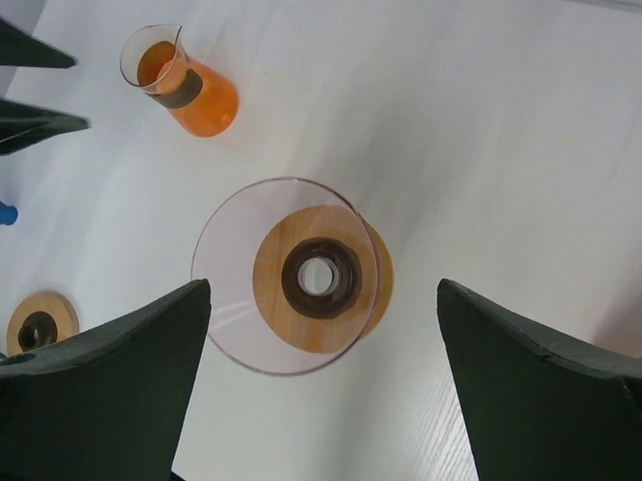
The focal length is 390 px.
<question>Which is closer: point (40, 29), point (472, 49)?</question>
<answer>Point (472, 49)</answer>
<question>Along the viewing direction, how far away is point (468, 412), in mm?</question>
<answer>117 mm</answer>
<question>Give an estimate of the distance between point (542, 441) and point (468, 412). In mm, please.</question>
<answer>41 mm</answer>
